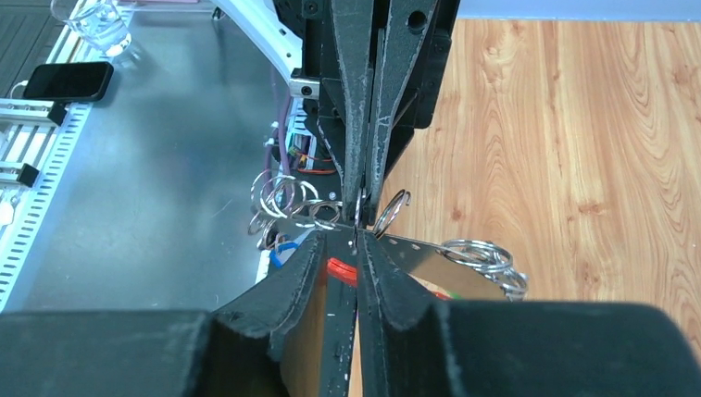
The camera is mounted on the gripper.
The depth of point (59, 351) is 0.03 m.
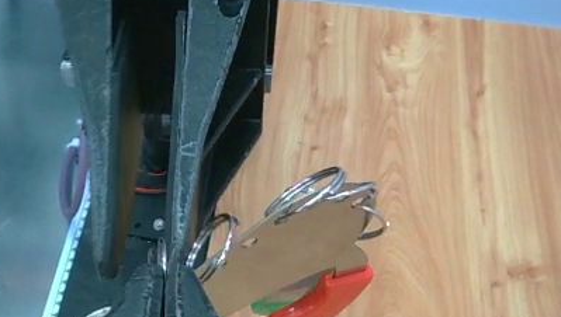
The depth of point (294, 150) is 0.63 m.
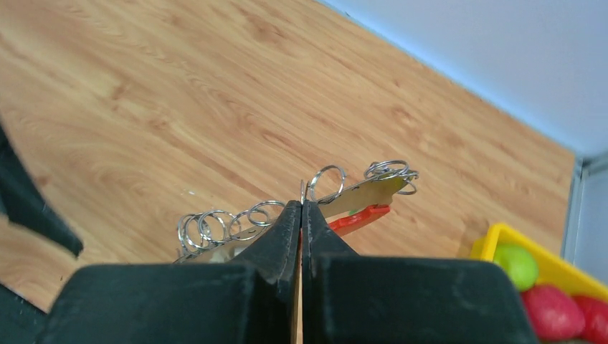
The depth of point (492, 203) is 0.55 m.
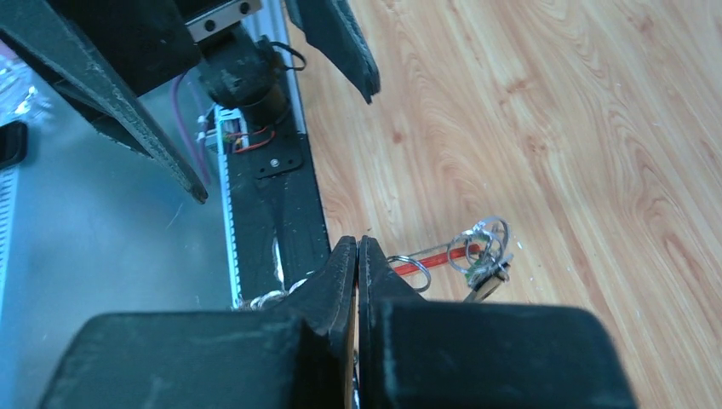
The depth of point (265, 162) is 0.49 m.
